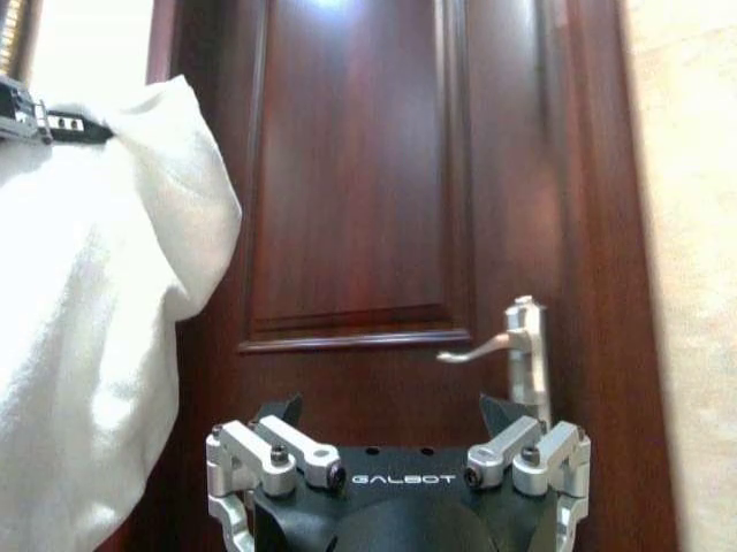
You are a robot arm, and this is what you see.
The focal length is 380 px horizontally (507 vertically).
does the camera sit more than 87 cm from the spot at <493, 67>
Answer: no
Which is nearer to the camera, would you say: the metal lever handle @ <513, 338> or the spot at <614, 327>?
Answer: Should be the spot at <614, 327>.
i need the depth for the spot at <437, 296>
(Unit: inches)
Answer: Approximately 21.5 in.
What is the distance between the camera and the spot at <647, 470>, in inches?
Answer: About 13.1 in from the camera.
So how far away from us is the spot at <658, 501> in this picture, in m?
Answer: I'd say 0.327 m.
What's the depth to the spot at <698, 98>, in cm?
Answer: 36.1 cm from the camera.
